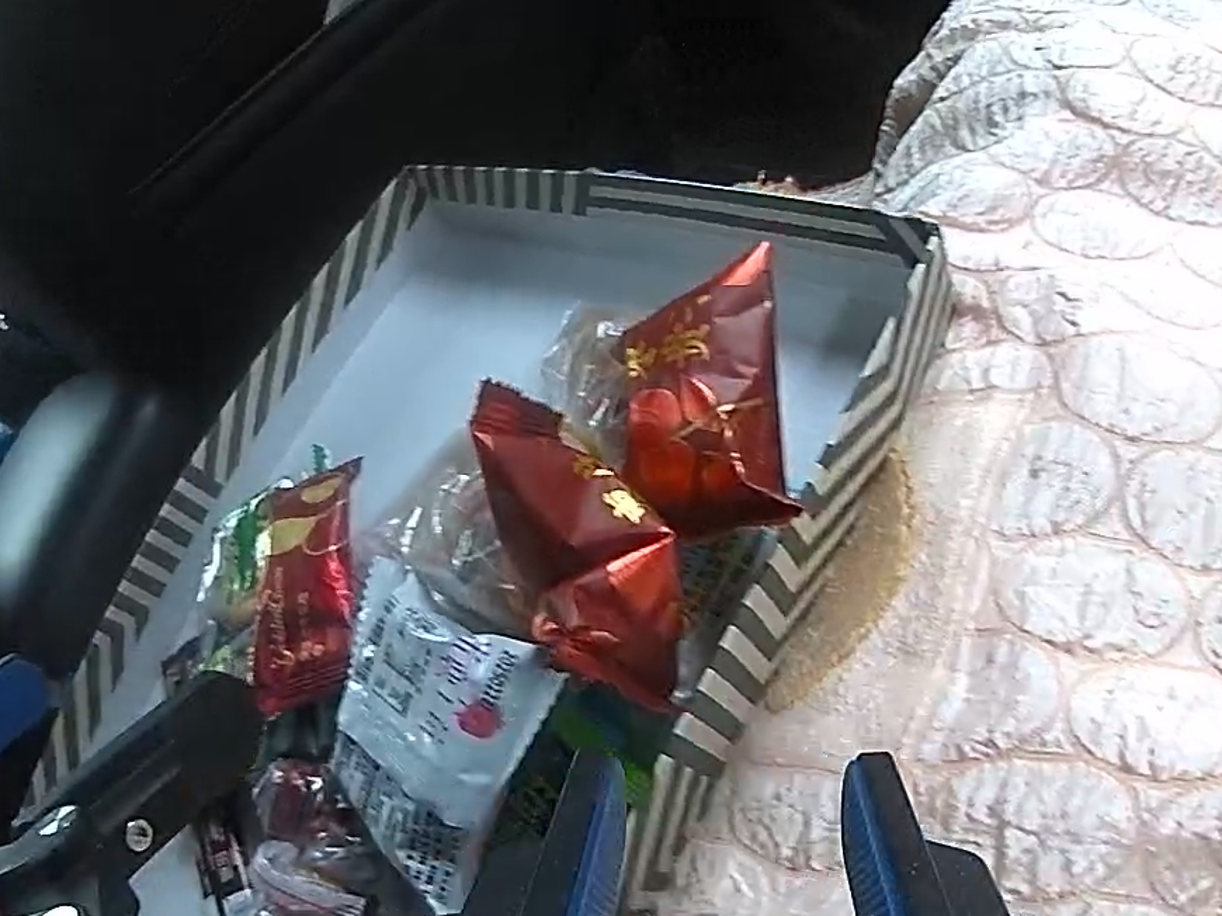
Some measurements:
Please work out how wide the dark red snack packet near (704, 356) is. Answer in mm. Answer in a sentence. To grasp the dark red snack packet near (704, 356), the gripper must open about 34 millimeters.
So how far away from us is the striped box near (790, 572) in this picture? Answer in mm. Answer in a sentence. The depth of the striped box near (790, 572) is 191 millimeters.
